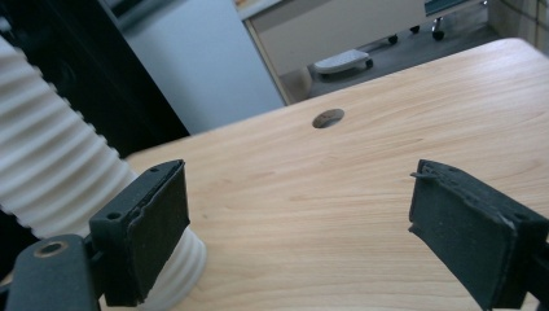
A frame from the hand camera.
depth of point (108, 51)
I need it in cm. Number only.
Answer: 136.2
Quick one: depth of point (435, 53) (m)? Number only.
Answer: 1.594
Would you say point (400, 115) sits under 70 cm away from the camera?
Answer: yes
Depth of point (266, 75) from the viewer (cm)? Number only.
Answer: 162.3
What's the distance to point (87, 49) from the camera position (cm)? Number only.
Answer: 131.6
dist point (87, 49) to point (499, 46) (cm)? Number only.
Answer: 155.3
